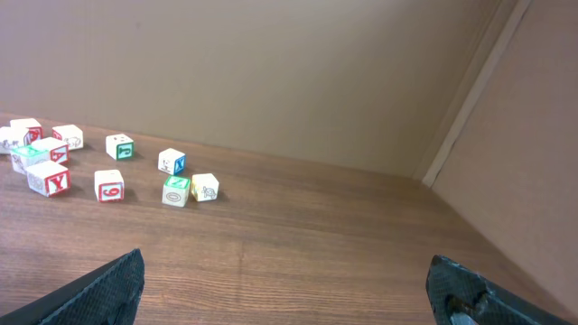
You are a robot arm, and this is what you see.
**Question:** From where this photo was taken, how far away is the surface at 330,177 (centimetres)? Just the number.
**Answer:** 62.4

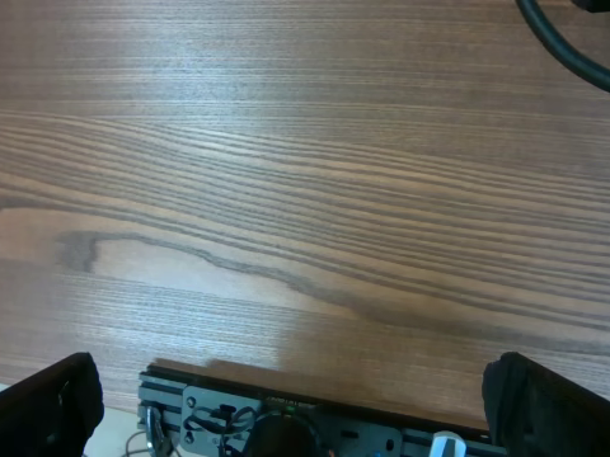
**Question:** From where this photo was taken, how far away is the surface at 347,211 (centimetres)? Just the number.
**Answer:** 35.4

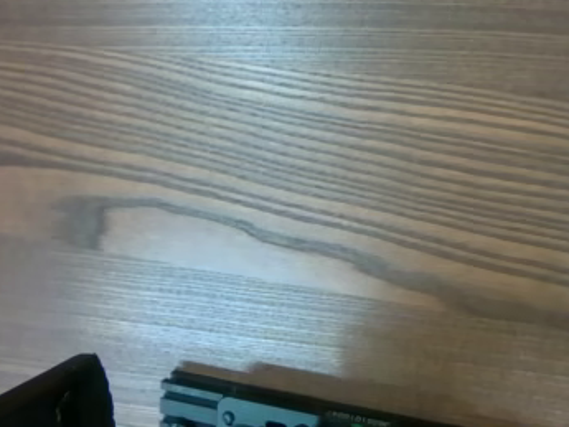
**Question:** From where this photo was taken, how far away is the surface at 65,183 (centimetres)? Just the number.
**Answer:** 43.8

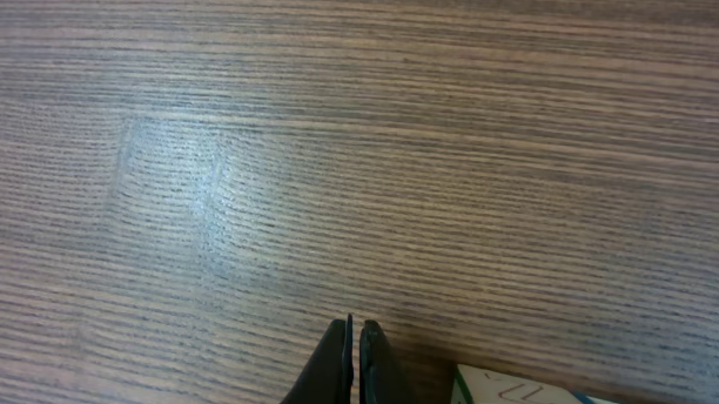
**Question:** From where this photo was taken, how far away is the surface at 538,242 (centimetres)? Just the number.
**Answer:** 11.4

